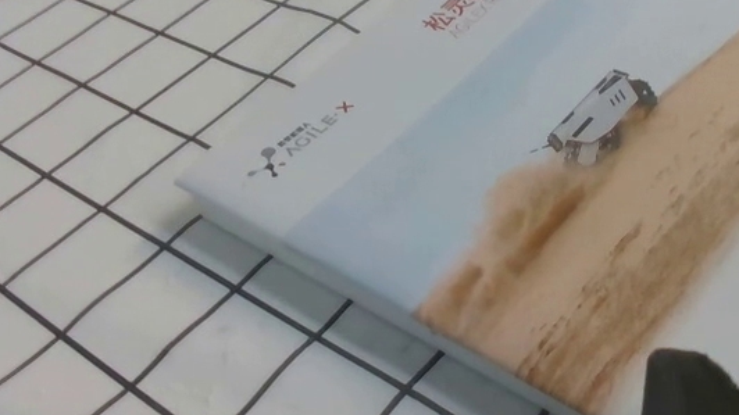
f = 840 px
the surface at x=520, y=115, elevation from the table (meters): 0.017
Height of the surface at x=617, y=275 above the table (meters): 0.016
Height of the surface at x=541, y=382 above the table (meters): 0.017
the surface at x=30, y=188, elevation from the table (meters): 0.000
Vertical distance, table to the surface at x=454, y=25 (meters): 0.017
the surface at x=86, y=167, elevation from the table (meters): 0.000
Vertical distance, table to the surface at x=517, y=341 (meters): 0.017
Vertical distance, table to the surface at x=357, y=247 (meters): 0.018
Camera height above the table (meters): 0.220
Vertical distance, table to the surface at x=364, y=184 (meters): 0.018
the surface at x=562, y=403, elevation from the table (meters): 0.016
